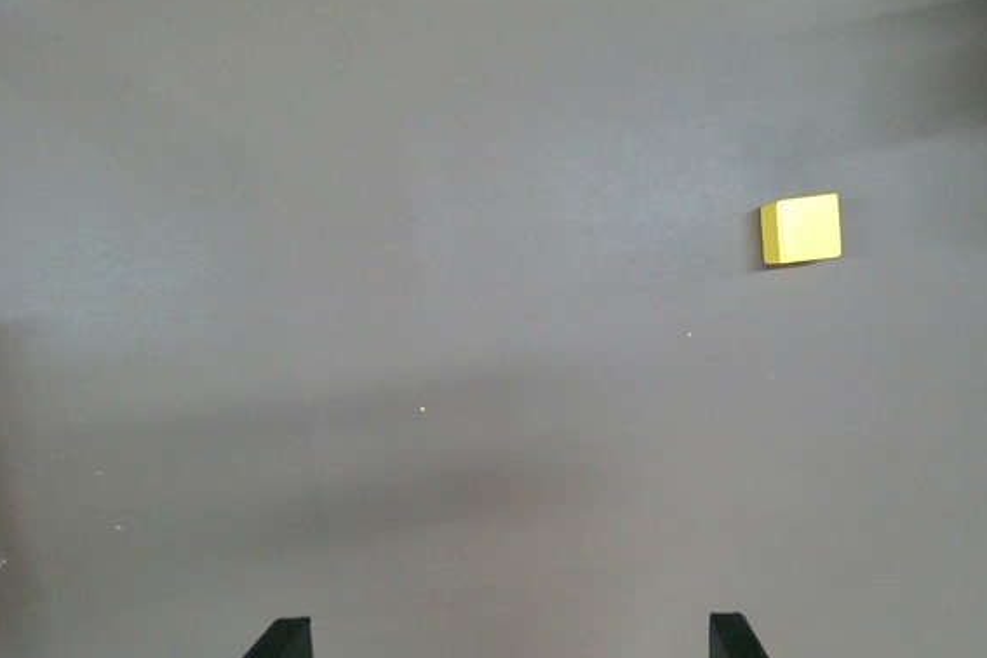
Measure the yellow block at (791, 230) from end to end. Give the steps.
Real size ≈ 6.0 cm
Edges: (762, 234), (840, 224)
Size in pixels = √((840 - 762)² + (234 - 224)²) = 79 px
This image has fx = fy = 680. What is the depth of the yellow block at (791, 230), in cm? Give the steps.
Distance = focal length × real size / size in pixels = 680 × 6.0 / 79 = 51.6 cm
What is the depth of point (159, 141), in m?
0.58
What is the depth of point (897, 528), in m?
0.62
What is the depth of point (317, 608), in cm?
64.2
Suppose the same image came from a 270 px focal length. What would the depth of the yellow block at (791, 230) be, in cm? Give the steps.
Distance = focal length × real size / size in pixels = 270 × 6.0 / 79 = 20.5 cm
